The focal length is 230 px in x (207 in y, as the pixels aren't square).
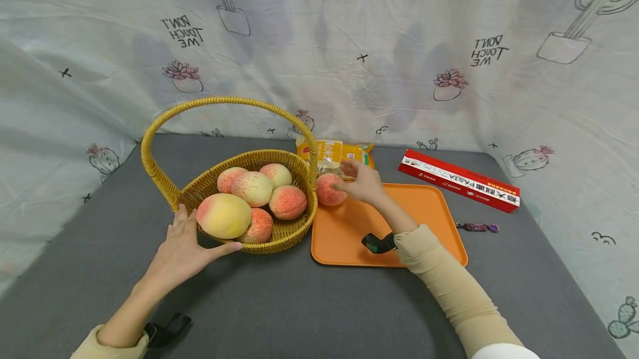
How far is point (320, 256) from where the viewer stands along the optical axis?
444 mm

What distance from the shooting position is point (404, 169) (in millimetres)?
600

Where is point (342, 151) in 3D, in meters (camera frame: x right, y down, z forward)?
(0.050, -0.081, 0.607)

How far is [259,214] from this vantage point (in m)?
0.42

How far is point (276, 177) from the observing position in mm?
482

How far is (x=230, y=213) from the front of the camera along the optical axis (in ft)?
1.14

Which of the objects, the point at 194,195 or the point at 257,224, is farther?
the point at 194,195

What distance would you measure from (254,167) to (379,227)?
32.0 cm

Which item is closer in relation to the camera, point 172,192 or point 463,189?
point 172,192

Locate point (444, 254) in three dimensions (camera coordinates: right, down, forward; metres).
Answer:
(0.176, 0.120, 0.337)

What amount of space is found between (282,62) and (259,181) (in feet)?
0.96

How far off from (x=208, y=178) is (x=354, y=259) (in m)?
0.34

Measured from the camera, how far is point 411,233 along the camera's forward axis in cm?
34.6

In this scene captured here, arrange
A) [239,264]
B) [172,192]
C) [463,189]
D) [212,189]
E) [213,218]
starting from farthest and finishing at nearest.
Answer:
[463,189], [212,189], [239,264], [172,192], [213,218]

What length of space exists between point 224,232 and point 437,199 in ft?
1.52

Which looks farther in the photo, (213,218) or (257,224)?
(257,224)

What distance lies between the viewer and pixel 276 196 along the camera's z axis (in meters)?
0.44

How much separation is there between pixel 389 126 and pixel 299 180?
30.2 cm

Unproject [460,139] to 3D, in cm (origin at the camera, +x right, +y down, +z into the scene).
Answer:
(39.1, -12.8, 66.3)

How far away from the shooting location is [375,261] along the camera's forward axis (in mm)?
446

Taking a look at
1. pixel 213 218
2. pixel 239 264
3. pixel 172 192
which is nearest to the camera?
pixel 213 218

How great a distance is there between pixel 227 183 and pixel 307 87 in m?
0.31

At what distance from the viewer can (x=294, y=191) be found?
17.75 inches
